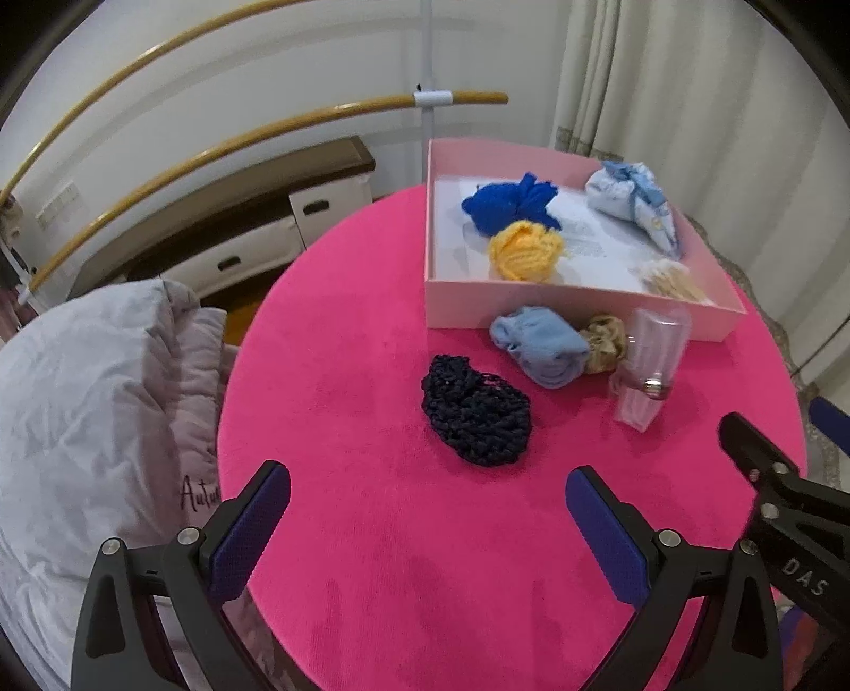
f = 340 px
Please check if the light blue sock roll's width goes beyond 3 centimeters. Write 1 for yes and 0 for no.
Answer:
1
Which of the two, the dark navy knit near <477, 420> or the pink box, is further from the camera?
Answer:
The pink box
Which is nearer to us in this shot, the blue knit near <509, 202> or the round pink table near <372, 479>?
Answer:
The round pink table
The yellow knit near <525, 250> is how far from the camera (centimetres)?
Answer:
27.2 centimeters
